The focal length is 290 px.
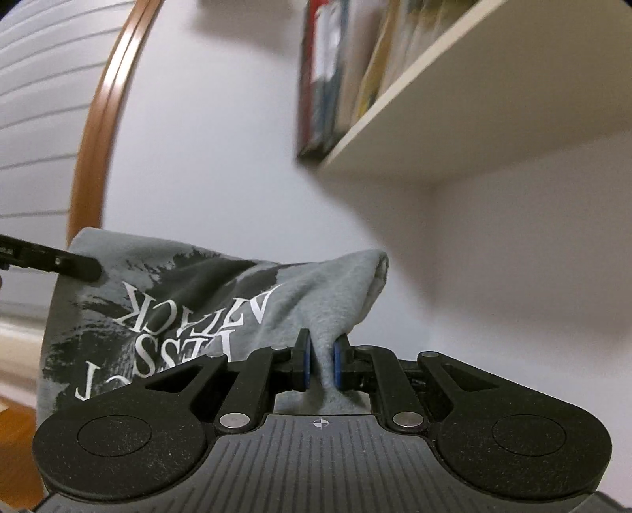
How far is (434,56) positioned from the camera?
16.4 cm

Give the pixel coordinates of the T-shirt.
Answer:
(177,300)

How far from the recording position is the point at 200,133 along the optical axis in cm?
44.0

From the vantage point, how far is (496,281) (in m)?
0.36

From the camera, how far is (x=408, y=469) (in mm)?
43

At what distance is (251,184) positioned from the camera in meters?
0.46

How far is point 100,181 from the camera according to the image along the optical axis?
394 millimetres

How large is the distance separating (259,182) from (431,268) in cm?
33.5

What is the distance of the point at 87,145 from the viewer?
378 millimetres

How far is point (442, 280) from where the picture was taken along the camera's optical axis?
1.610 feet

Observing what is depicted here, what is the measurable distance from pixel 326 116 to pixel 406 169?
14.6cm

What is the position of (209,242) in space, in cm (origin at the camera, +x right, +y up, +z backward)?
(-17.8, 3.6, -43.8)

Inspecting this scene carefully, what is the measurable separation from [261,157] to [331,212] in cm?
14.9

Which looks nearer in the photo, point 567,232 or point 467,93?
point 467,93

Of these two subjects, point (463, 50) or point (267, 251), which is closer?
point (463, 50)

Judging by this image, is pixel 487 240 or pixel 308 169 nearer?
pixel 487 240

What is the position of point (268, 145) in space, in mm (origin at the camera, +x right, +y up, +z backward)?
(-93, 203, -464)

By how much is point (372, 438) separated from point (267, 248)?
423 millimetres
